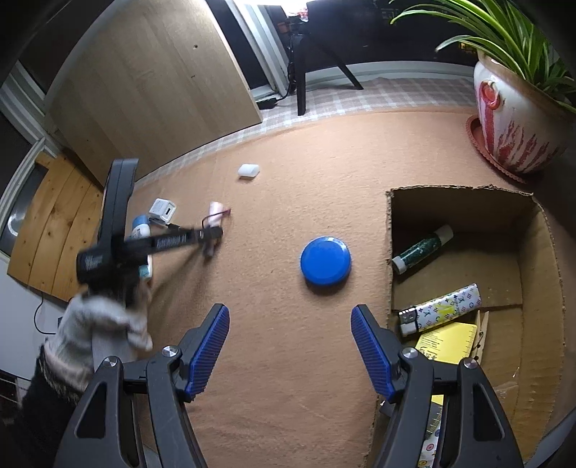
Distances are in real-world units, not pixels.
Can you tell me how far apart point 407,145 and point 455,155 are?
7.1cm

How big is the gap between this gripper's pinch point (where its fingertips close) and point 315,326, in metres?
0.08

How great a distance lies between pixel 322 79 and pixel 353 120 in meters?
0.20

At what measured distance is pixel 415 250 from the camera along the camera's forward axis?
0.17 m

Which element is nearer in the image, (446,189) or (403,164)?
(446,189)

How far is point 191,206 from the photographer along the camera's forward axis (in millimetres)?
326

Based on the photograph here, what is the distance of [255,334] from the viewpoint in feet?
0.68

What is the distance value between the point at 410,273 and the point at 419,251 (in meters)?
0.02

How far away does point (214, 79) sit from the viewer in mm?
294

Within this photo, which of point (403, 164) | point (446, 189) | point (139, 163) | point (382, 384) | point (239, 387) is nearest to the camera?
point (382, 384)

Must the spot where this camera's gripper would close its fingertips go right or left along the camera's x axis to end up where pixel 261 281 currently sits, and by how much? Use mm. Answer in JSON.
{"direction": "left", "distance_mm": 30}

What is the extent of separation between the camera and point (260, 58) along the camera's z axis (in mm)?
325

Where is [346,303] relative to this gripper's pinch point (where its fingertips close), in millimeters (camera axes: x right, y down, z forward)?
(50, 13, 65)

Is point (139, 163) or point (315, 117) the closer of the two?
point (315, 117)

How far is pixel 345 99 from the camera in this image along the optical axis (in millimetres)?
334

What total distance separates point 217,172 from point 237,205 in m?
0.10

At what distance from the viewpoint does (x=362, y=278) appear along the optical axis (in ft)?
0.65

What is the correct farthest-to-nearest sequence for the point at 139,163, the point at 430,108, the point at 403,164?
the point at 139,163 → the point at 430,108 → the point at 403,164

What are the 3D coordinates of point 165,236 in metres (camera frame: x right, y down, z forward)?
(-0.109, -0.011, 0.175)

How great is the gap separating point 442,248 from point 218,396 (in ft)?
0.89

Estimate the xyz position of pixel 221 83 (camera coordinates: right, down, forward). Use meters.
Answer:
(-0.120, -0.293, 0.302)

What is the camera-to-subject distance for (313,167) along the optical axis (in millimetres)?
276

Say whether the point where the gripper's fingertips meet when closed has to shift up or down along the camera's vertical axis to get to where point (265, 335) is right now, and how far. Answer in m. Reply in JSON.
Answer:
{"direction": "down", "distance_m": 0.048}

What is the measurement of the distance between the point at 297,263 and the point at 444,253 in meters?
0.15

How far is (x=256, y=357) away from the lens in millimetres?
198

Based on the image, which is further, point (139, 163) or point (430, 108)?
point (139, 163)

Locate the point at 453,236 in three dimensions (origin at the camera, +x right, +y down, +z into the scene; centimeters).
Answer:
(15.1, -1.2, 16.5)
